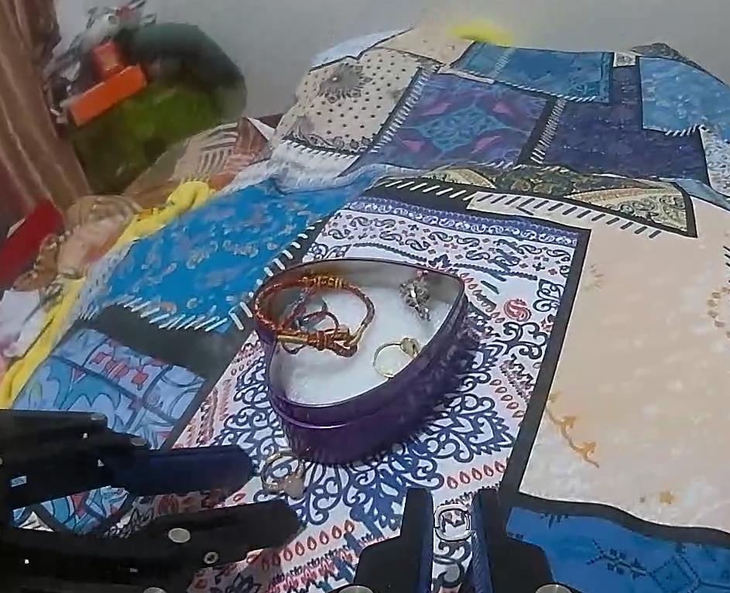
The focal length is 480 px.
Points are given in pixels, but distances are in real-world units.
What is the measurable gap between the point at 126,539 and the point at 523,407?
0.526 feet

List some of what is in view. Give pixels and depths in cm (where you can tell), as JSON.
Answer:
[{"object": "patchwork bedspread", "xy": [691, 356], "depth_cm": 19.4}, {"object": "small silver ring", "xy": [453, 522]}]

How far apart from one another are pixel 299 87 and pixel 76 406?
643 mm

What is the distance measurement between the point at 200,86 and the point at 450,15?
3.103ft

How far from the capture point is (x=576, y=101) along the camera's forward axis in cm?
62.1

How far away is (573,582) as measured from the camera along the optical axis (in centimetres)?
11.8

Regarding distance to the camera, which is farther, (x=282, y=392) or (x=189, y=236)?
(x=189, y=236)

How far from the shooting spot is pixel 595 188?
0.32 metres

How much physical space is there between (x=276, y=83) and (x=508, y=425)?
1777 mm

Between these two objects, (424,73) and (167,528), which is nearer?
(167,528)

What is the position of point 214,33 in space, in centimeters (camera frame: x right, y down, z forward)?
(-61.5, -104.4, 161.2)

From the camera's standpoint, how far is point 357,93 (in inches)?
25.78

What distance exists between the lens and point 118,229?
0.92 metres

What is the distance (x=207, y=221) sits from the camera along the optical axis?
400 millimetres

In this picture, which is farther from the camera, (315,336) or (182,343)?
(182,343)

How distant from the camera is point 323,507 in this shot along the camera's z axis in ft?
0.55

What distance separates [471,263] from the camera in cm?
27.7

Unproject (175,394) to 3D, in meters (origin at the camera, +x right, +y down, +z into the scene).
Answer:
(-0.106, 0.049, 0.246)
